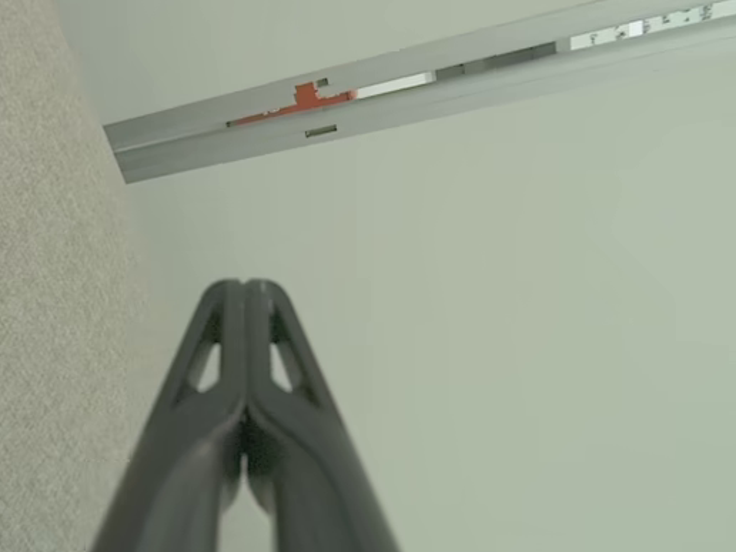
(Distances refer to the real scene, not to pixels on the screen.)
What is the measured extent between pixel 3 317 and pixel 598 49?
0.67 m

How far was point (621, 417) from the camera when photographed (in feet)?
3.37

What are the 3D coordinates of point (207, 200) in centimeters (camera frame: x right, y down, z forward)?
(-18.8, -9.0, 79.9)

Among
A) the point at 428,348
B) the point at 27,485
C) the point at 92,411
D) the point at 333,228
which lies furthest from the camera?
the point at 428,348

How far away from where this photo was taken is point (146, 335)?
1.322ft

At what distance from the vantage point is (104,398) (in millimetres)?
332

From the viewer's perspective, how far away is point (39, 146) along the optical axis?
1.020 ft

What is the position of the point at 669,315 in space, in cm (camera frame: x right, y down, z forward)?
(36.3, 4.8, 94.4)

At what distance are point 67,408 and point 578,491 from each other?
0.96 meters

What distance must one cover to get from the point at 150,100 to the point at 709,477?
3.091 feet

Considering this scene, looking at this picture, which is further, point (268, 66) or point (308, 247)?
point (308, 247)

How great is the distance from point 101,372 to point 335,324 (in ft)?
1.91

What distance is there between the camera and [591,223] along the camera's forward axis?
2.829 ft

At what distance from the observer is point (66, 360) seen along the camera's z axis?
30.0cm

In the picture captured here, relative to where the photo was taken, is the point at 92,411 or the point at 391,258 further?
the point at 391,258

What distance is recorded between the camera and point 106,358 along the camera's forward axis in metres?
0.34

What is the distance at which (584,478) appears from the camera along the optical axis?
108.8 centimetres

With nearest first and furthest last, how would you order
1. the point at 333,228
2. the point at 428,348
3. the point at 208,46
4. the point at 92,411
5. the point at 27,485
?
1. the point at 27,485
2. the point at 92,411
3. the point at 208,46
4. the point at 333,228
5. the point at 428,348

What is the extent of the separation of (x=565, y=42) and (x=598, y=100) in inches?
2.98

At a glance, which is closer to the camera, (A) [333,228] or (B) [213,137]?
(B) [213,137]

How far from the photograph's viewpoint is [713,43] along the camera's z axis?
76.6 cm

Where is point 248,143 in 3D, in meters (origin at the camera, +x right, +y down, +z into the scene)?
(-0.133, -0.150, 0.768)

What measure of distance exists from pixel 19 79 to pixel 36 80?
0.02m
